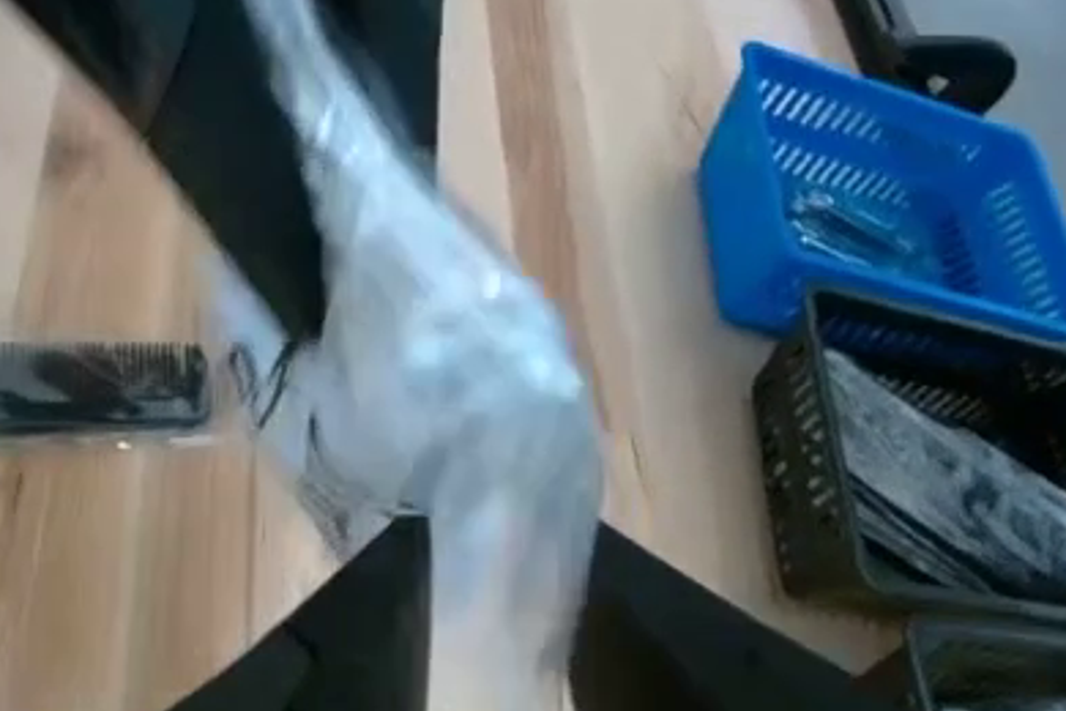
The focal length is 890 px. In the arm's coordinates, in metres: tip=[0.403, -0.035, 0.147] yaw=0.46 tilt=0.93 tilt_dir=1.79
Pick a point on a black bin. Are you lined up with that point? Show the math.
Black bin: at (1048, 397)
Where the gripper would land if it went straight down: (498, 550)
Error right in the image ≈ 0.301 m
Error up in the image ≈ 0.143 m
Image right, in the arm's axes = (cos(yaw), sin(yaw)) = (cos(0.46), sin(0.46)) = (0.896, 0.444)
Image up, in the arm's axes = (-sin(yaw), cos(yaw)) = (-0.444, 0.896)
Move = error right × image right + error up × image up = 0.301 × (0.896, 0.444) + 0.143 × (-0.444, 0.896) = (0.206, 0.262) m
New position = tip + move = (0.403, -0.035) + (0.206, 0.262) = (0.609, 0.227) m
Length of the move = √(0.206² + 0.262²) = 0.333 m
Lined up (within 0.02 m)? 0.333 ≥ 0.02, so no
